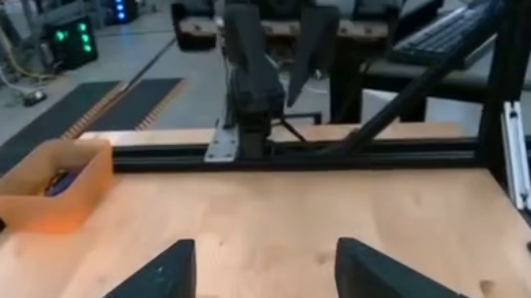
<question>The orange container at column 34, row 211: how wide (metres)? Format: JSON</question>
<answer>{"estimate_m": 0.200}</answer>
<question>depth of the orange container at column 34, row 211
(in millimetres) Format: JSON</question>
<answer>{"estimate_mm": 611}</answer>
